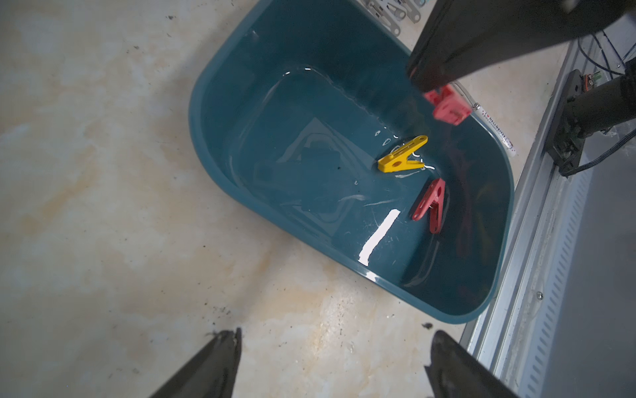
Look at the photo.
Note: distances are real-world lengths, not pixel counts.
- the spot at (464, 215) ↔ the spot at (296, 72) distance: 206 mm
- closest between the spot at (282, 85) and the spot at (81, 193): the spot at (81, 193)
- depth of the spot at (106, 299): 138 mm
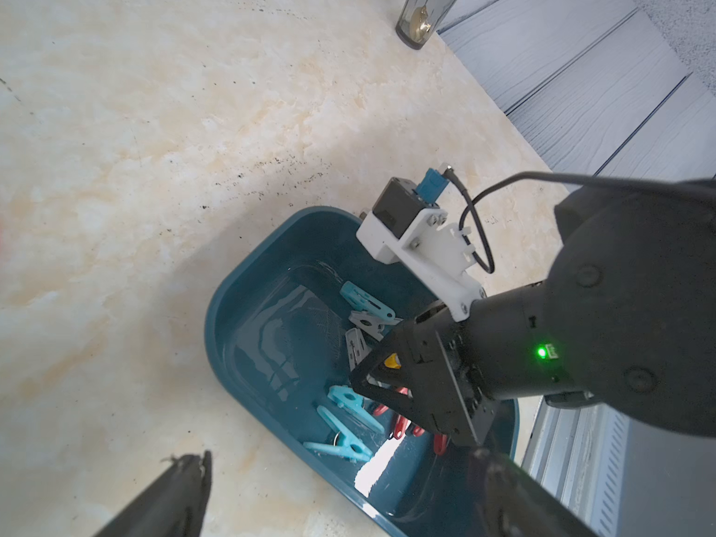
- the spot at (326, 283) ↔ the spot at (283, 206) distance: 85 mm
- closest between the spot at (605, 171) and the spot at (307, 400): the spot at (307, 400)
- depth of the spot at (627, 71): 894 mm
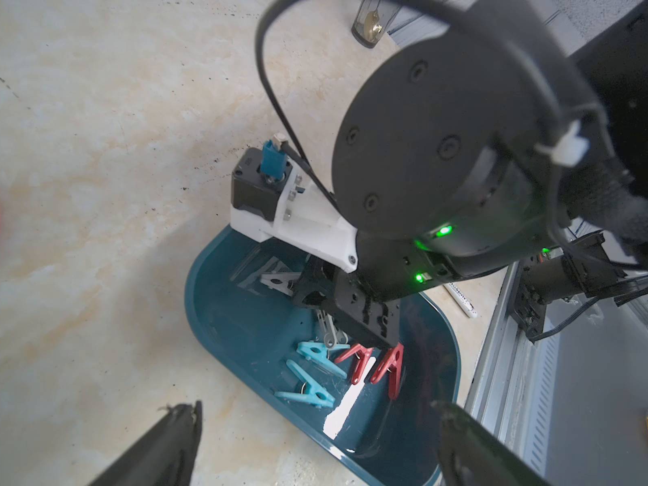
- the spot at (410, 386) ↔ the spot at (139, 339) distance: 259 mm
- closest between the spot at (410, 386) and the spot at (593, 424): the spot at (410, 386)
- depth of the spot at (604, 392): 494 mm
